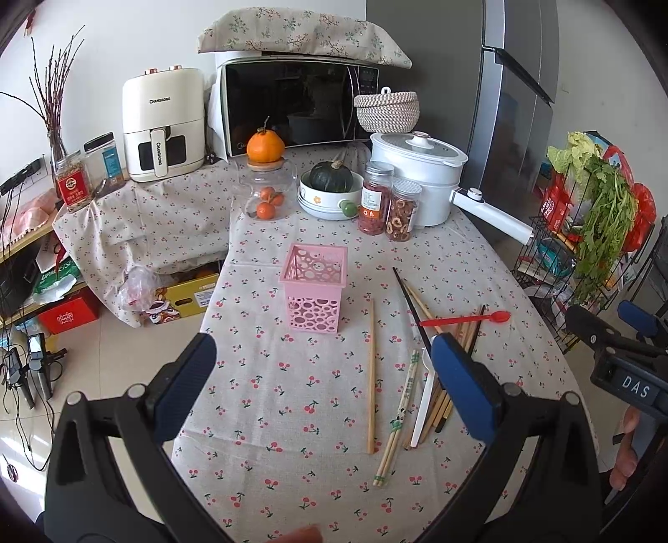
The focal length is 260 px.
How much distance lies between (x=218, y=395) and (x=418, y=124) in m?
0.92

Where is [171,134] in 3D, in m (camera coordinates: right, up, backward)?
(-0.370, 0.314, -0.492)

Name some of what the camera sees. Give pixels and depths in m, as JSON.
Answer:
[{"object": "table", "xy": [267, 234], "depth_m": 0.522}, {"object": "pink perforated plastic utensil holder", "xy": [315, 290], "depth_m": 0.297}, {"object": "single light wooden chopstick", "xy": [370, 376], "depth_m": 0.292}]

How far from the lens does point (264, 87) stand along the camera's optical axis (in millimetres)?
498

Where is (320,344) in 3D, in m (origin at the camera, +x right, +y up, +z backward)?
(-0.003, -0.111, -0.336)

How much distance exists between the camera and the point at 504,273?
0.45 metres

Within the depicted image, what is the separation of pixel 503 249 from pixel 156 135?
139.3 centimetres

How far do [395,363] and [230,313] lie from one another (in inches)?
9.85

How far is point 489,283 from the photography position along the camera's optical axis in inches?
16.95

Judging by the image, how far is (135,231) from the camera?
0.53 metres

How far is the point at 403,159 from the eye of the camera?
46.7 centimetres

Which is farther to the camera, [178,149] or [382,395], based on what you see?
[178,149]

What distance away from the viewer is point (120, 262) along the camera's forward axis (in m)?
0.56

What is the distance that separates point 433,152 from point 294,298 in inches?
17.12

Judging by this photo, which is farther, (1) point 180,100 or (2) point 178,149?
(2) point 178,149

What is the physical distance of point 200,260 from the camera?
26.74 inches

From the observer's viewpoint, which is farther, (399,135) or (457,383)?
(399,135)

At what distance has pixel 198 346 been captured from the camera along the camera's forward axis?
88 mm
